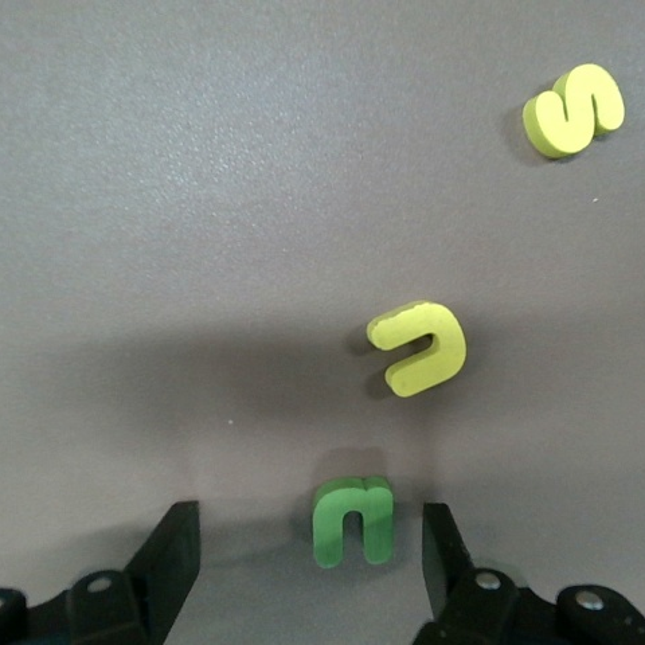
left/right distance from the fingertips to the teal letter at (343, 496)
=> Best guess: 11mm to the right.
